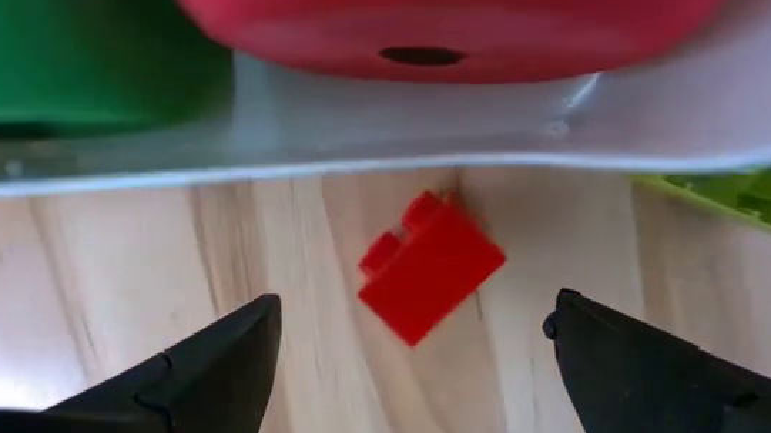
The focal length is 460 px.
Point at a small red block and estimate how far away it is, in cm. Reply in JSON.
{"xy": [433, 264], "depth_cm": 11.1}
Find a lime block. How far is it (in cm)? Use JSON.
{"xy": [753, 198], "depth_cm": 10.9}
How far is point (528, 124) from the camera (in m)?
0.12
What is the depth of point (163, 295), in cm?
15.6
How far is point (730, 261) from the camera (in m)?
0.13
